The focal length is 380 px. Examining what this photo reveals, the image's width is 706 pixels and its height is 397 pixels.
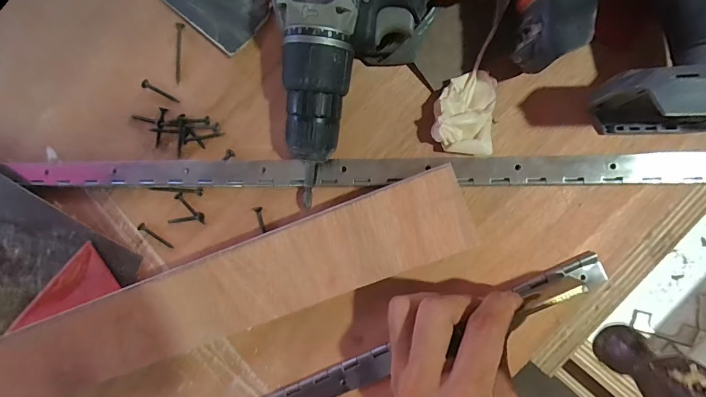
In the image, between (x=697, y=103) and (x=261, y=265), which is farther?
(x=261, y=265)

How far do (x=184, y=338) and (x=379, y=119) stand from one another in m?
0.232

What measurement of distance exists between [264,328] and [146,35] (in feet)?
0.849

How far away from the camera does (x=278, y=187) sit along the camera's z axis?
30.1 cm

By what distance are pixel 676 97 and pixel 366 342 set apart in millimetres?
248

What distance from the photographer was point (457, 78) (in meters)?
0.279

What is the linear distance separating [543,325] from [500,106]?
0.165 m

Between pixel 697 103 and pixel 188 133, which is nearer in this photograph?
pixel 697 103

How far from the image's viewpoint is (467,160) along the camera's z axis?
0.915 ft

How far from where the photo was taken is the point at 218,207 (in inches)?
12.21

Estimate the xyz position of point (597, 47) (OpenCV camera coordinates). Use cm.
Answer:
(17.6, -10.9, 27.3)

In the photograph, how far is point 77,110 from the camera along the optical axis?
33.1 cm

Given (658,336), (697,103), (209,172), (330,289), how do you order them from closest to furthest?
(697,103)
(330,289)
(209,172)
(658,336)

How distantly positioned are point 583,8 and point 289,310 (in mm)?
268

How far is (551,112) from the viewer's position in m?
0.279

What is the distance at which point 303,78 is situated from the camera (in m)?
0.252

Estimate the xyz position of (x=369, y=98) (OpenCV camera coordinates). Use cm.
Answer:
(1.3, -7.8, 29.7)

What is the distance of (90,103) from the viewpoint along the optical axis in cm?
32.9

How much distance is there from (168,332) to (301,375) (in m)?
0.111

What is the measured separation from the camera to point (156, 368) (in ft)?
1.008

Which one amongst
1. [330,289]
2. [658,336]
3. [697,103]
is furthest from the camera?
[658,336]

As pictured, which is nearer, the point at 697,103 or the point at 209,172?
the point at 697,103

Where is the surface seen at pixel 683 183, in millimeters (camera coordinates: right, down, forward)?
(233, -11, 266)
